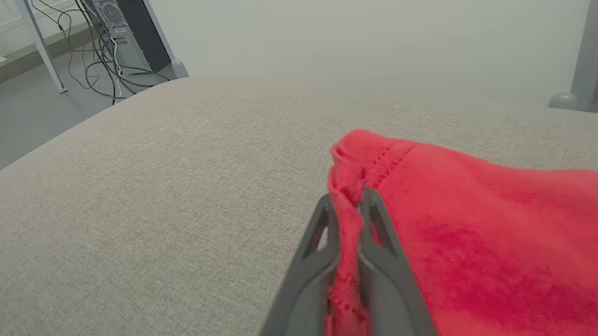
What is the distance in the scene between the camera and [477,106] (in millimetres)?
329

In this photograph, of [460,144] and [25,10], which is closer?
[460,144]

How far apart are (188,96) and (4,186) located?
0.22 metres

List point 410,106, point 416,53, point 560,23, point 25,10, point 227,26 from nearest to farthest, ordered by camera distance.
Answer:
1. point 410,106
2. point 560,23
3. point 416,53
4. point 227,26
5. point 25,10

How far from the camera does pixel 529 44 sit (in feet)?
1.71

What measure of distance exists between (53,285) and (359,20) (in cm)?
60.6

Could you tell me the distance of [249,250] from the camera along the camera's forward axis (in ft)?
0.79

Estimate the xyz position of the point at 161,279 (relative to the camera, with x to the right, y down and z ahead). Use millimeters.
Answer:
(-87, 70, 244)

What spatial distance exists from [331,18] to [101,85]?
4.387ft

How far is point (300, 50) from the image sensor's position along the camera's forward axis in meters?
0.80

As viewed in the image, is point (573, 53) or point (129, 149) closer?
point (129, 149)

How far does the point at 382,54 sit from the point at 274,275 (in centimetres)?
57.1

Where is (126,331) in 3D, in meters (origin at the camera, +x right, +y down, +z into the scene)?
(-0.099, 0.094, 0.221)

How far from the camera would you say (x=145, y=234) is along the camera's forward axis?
0.28 meters

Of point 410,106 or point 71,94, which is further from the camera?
point 71,94

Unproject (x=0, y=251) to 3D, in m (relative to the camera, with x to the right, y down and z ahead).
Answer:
(-0.242, 0.068, 0.321)

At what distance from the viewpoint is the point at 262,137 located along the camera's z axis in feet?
1.17

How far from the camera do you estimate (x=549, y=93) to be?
54.5cm

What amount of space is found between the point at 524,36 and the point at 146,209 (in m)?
0.56

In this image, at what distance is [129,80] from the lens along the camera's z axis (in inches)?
63.36

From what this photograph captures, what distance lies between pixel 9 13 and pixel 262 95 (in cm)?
223.5

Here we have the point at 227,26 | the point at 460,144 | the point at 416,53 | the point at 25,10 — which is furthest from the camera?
the point at 25,10

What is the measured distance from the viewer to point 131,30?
1514 mm
